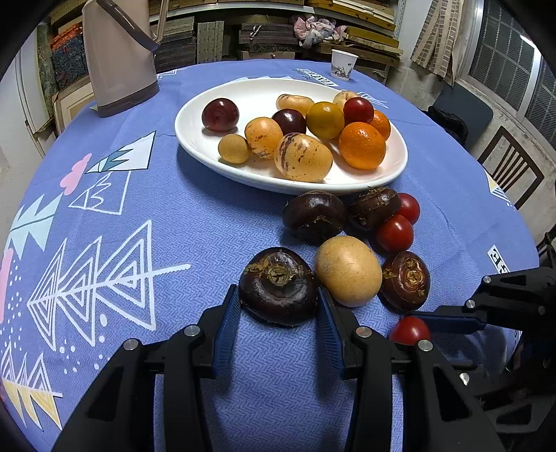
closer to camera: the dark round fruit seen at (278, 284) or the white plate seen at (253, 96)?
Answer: the dark round fruit
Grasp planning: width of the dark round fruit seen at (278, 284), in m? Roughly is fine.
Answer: around 0.04 m
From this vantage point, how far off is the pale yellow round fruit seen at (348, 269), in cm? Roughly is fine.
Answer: around 11 cm
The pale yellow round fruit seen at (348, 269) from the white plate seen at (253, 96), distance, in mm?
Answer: around 280 mm
